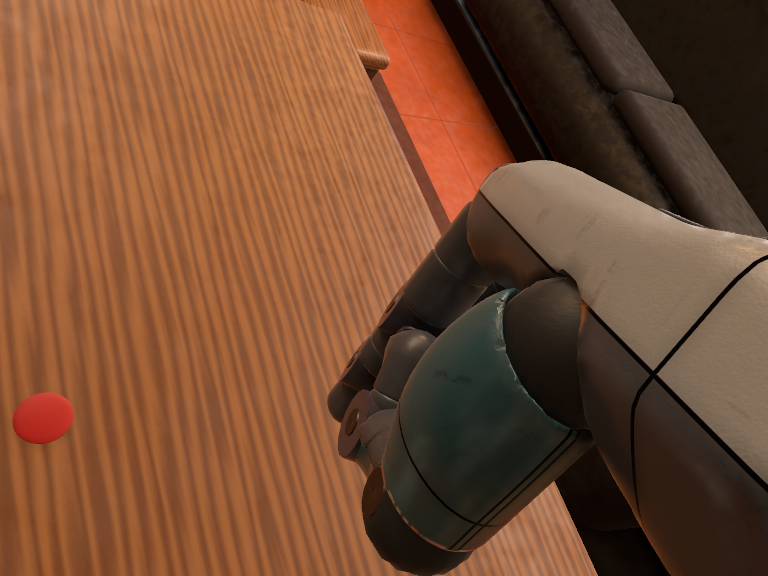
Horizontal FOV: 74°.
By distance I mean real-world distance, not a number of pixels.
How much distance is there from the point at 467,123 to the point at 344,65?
6.247 ft

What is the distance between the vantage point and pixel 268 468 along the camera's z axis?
473 mm

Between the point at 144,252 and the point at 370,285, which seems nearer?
the point at 144,252

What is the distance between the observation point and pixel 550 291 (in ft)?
0.320

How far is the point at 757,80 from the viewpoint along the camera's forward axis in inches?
97.66

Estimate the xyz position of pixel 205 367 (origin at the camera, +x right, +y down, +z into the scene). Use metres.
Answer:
(-0.170, 0.076, 0.485)

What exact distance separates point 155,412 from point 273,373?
0.385 feet

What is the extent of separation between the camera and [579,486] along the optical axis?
1105mm

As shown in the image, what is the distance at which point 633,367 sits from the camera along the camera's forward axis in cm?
7.6

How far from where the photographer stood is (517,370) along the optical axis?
0.314 ft

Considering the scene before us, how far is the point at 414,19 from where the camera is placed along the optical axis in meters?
2.826

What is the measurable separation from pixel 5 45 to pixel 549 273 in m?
0.648

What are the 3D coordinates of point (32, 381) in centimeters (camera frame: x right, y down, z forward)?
(-28.0, 7.4, 40.5)

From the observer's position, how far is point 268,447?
0.482 metres

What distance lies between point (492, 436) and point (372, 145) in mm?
728

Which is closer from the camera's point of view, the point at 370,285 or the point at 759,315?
the point at 759,315

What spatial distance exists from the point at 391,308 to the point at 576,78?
256.3 centimetres

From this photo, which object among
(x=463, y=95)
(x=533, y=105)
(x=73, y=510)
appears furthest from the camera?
(x=463, y=95)

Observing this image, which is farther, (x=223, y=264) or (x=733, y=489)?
(x=223, y=264)

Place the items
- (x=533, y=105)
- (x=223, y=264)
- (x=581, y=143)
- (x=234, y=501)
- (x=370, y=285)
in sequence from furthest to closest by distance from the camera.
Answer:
(x=533, y=105) > (x=581, y=143) > (x=370, y=285) > (x=223, y=264) > (x=234, y=501)

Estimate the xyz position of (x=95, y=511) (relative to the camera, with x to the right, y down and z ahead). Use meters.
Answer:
(-0.220, 0.171, 0.388)

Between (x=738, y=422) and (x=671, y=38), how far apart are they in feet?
11.059

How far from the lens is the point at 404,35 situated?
268.0 cm
